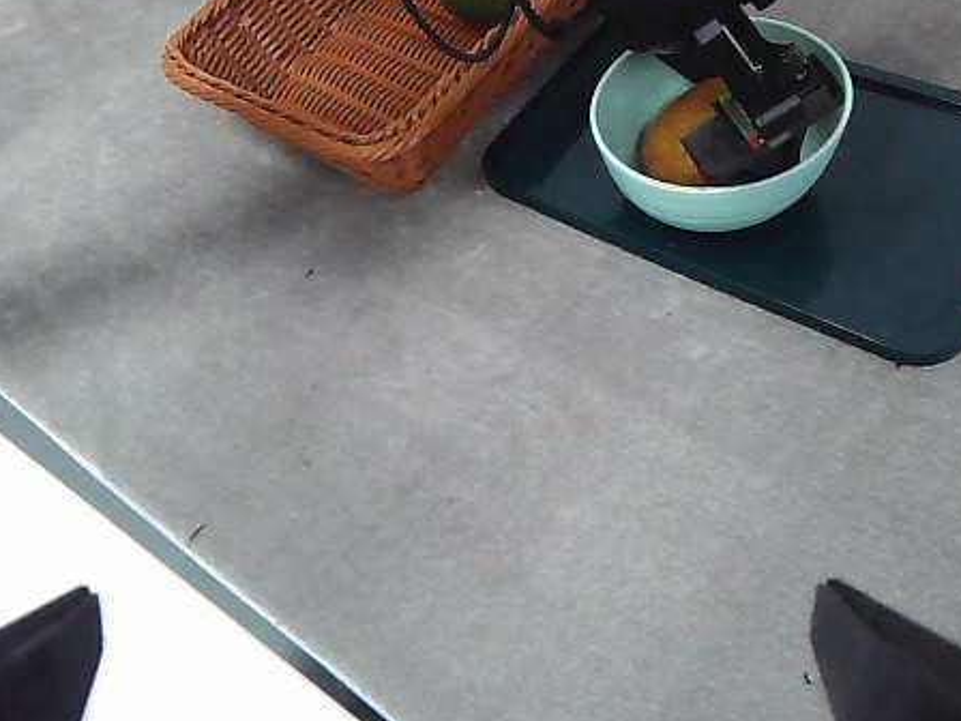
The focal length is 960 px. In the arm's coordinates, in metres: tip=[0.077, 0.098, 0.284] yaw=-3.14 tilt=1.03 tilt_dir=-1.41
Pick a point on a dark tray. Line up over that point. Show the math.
Dark tray: pixel (899, 254)
Going straight down, the gripper lands: below the picture
Gap right in the picture ≈ 0.147 m
Gap up in the picture ≈ 0.269 m
Picture right, in the arm's axes = (cos(yaw), sin(yaw)) = (cos(-3.14), sin(-3.14)) = (-1.000, -0.002)
Picture up, in the arm's axes = (-sin(yaw), cos(yaw)) = (0.002, -1.000)
Move = gap right × picture right + gap up × picture up = 0.147 × (-1.000, -0.002) + 0.269 × (0.002, -1.000) = (-0.146, -0.269) m
New position = tip + move = (0.077, 0.098) + (-0.146, -0.269) = (-0.069, -0.171) m
Length of the move = √((-0.146)² + (-0.269)²) = 0.306 m
Lined up to begin with (within 0.02 m)? 0.306 ≥ 0.02, so no
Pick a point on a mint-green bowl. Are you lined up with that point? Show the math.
Mint-green bowl: pixel (638, 84)
Going straight down, the gripper lands: below the picture
Gap right in the picture ≈ 0.041 m
Gap up in the picture ≈ 0.361 m
Picture right, in the arm's axes = (cos(yaw), sin(yaw)) = (cos(-3.14), sin(-3.14)) = (-1.000, -0.002)
Picture up, in the arm's axes = (-sin(yaw), cos(yaw)) = (0.002, -1.000)
Move = gap right × picture right + gap up × picture up = 0.041 × (-1.000, -0.002) + 0.361 × (0.002, -1.000) = (-0.040, -0.361) m
New position = tip + move = (0.077, 0.098) + (-0.040, -0.361) = (0.037, -0.263) m
Length of the move = √((-0.040)² + (-0.361)²) = 0.363 m
Lined up (within 0.02 m)? 0.363 ≥ 0.02, so no
